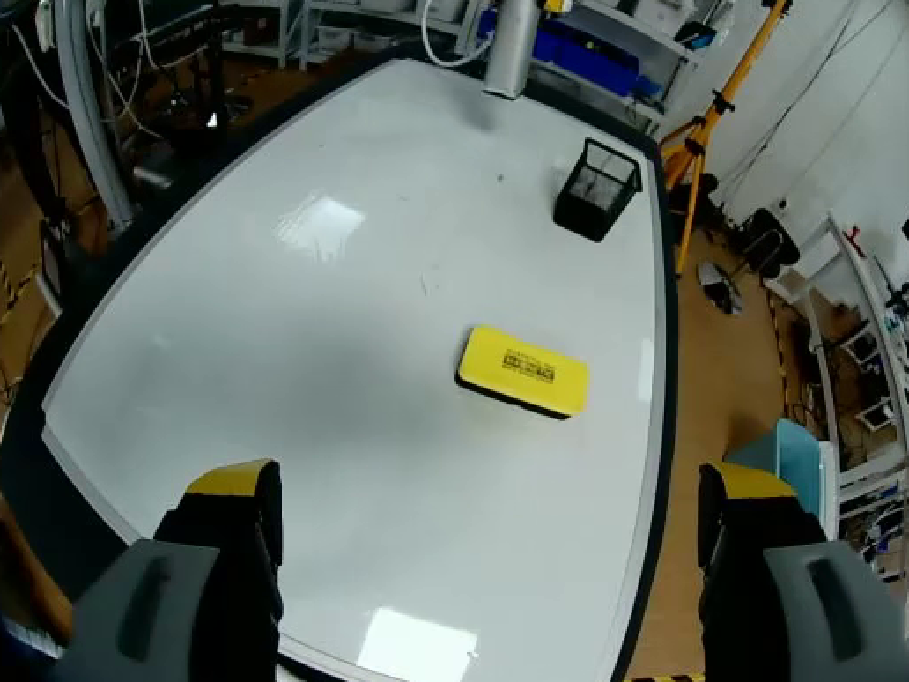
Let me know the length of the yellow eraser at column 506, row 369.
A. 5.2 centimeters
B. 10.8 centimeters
B.
